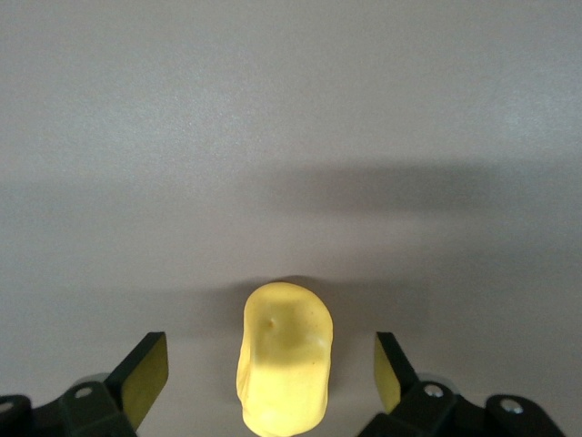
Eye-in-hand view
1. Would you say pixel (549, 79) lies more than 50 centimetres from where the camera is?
no
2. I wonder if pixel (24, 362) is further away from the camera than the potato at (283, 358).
yes
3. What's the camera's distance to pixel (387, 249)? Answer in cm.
21.5 centimetres
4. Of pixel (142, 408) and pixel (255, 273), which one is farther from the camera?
pixel (255, 273)
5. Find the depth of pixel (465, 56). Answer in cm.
19.4 centimetres
